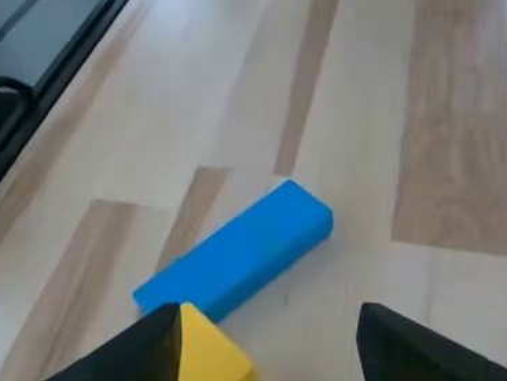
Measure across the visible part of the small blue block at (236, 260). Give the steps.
Physical span ≈ 2.5 cm
Edge pixels: (216, 232), (257, 289)
Span in the image = √((257 − 216)² + (289 − 232)²) = 70 px
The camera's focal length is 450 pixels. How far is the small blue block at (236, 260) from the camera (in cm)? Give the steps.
Depth = focal length × physical span / span in the image = 450 × 2.5 / 70 = 16.1 cm
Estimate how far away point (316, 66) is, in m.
0.233
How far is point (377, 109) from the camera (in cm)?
20.9
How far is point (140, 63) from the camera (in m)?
0.255
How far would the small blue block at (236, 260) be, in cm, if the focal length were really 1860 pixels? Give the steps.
Depth = focal length × physical span / span in the image = 1860 × 2.5 / 70 = 66.4 cm
